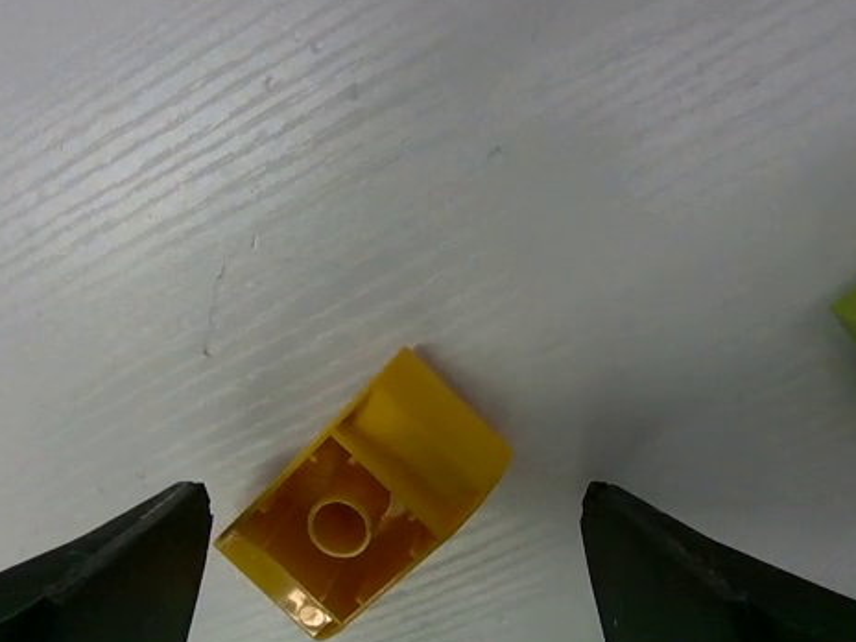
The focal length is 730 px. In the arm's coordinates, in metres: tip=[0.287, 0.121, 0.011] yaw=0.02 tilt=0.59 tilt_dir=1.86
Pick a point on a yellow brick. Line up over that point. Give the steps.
Yellow brick: at (368, 493)
Spot straight below the gripper: (392, 500)
Offset right in the image ≈ -0.004 m
Offset up in the image ≈ 0.002 m
Image right, in the arm's axes = (cos(yaw), sin(yaw)) = (cos(0.02), sin(0.02)) = (1.000, 0.020)
Image up, in the arm's axes = (-sin(yaw), cos(yaw)) = (-0.020, 1.000)
Move = offset right · image right + offset up · image up = -0.004 · (1.000, 0.020) + 0.002 · (-0.020, 1.000) = (-0.004, 0.002) m
New position = tip + move = (0.287, 0.121) + (-0.004, 0.002) = (0.283, 0.123) m
Length of the move = √((-0.004)² + 0.002²) = 0.004 m
Lined up already (within 0.02 m)? 0.004 < 0.02, so yes
